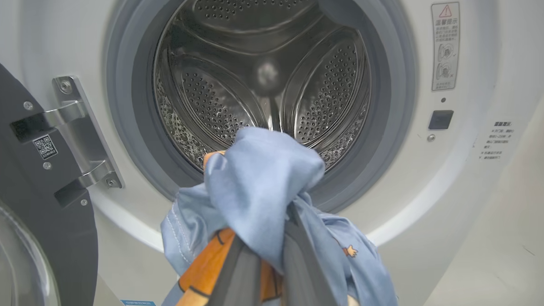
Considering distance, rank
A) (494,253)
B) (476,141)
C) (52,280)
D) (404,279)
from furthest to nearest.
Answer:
1. (494,253)
2. (404,279)
3. (476,141)
4. (52,280)

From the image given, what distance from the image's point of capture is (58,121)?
0.681 feet

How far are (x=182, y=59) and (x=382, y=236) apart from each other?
1.778ft

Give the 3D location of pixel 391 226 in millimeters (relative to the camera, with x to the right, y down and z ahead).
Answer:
(173, 106, 318)

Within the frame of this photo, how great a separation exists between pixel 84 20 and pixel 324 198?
1.082 ft

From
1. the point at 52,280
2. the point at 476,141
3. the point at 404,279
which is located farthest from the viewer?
the point at 404,279

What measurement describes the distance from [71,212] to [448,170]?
0.432 m

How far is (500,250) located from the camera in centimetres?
67.2

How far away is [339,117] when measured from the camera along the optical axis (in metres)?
0.589

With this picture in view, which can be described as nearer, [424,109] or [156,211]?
[424,109]

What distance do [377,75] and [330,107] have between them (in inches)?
12.75

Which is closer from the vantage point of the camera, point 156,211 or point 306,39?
point 156,211

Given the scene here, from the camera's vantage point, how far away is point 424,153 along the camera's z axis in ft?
0.878

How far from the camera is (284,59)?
1.658 ft

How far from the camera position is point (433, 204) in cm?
29.0

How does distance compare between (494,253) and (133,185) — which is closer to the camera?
(133,185)

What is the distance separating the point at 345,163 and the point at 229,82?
14.09 inches

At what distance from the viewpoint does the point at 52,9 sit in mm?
187

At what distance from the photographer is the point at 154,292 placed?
36.4 centimetres

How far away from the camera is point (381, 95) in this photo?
10.30 inches

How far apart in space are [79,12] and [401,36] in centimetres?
29.4

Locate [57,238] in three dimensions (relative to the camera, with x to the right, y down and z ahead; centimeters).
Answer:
(-20.9, 8.2, 19.9)

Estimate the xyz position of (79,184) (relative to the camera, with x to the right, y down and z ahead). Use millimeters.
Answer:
(-211, 35, 232)
